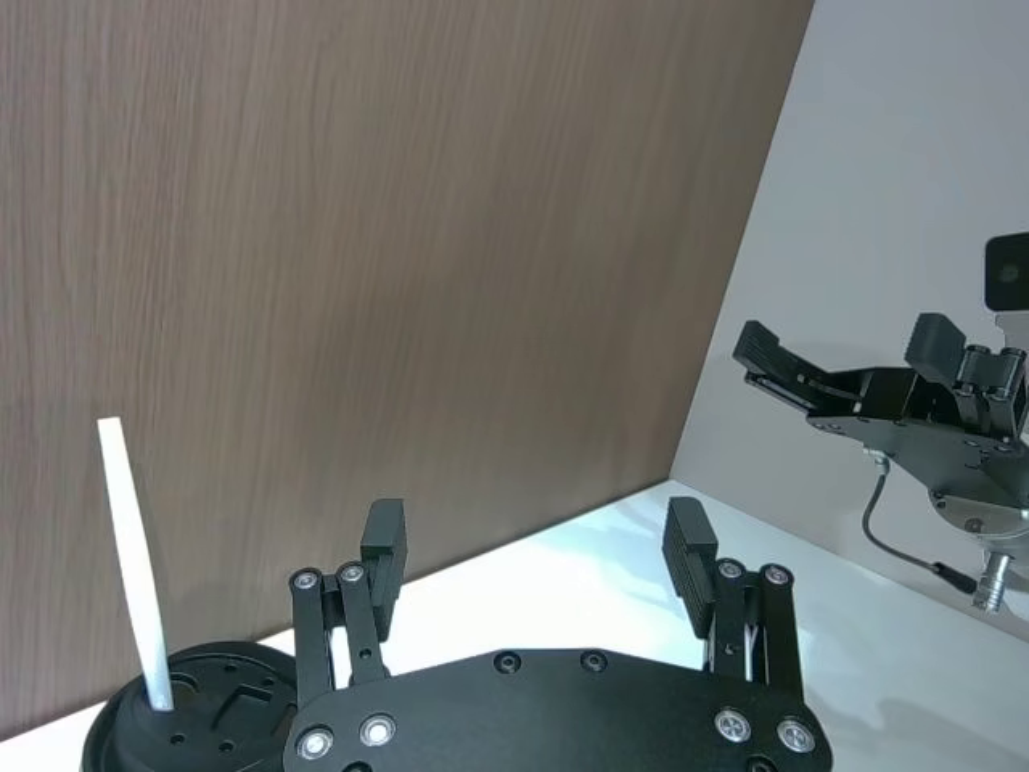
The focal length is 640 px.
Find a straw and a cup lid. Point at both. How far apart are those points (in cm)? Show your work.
Straw: pixel (131, 565), depth ≈ 22.1 cm
Cup lid: pixel (185, 732), depth ≈ 22.9 cm
Difference across the image ≈ 6.5 cm
Depth difference = 22.9 - 22.1 = 0.8 cm
Total distance = √(difference across the image² + depth difference²) = √(6.5² + 0.8²) = 6.5 cm
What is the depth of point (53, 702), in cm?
33.6
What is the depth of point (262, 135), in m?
0.32
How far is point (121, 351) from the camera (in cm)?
30.2
